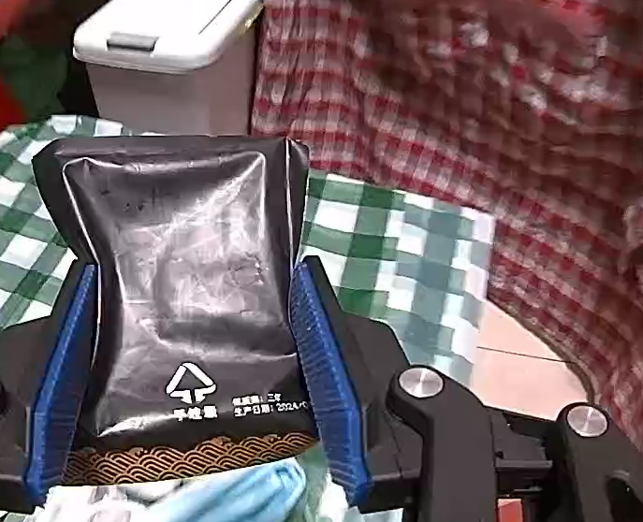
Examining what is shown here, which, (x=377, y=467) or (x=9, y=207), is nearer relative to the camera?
(x=377, y=467)

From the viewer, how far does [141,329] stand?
11.2 cm

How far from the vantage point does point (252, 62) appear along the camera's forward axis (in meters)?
0.793

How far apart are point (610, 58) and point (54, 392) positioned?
1.900 ft

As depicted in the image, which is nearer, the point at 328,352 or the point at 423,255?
the point at 328,352

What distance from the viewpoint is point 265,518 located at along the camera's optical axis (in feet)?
1.002

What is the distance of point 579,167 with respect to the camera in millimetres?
622

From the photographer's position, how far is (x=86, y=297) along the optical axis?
0.101 m

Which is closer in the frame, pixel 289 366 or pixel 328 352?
pixel 328 352

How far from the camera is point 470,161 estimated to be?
76.3 cm

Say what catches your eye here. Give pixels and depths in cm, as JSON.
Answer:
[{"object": "black foil packet", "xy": [196, 273], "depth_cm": 12.0}, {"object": "blue face mask", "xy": [233, 507], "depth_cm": 30.5}]

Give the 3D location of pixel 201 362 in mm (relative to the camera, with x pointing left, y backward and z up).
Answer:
(23, -112, -21)

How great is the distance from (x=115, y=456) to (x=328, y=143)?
31.98 inches

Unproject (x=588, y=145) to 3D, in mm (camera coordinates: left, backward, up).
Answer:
(-303, -585, 110)

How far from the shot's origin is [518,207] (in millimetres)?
727

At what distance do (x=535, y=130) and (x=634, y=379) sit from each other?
0.313 m

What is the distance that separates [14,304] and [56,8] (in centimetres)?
60.1

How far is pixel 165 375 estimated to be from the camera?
4.27 inches
